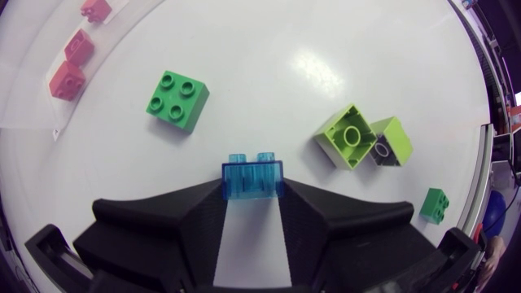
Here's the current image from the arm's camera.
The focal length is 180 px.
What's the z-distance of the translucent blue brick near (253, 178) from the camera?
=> Looking through the camera, the translucent blue brick near (253, 178) is about 9.3cm away.
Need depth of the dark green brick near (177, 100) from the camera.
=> In this image, the depth of the dark green brick near (177, 100) is roughly 10.8cm.
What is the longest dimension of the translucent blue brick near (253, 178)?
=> The span of the translucent blue brick near (253, 178) along its longest direction is 3.2cm.
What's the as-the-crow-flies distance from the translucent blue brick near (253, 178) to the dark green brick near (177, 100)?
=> Measured in 3D, the distance from the translucent blue brick near (253, 178) to the dark green brick near (177, 100) is 6.7cm.
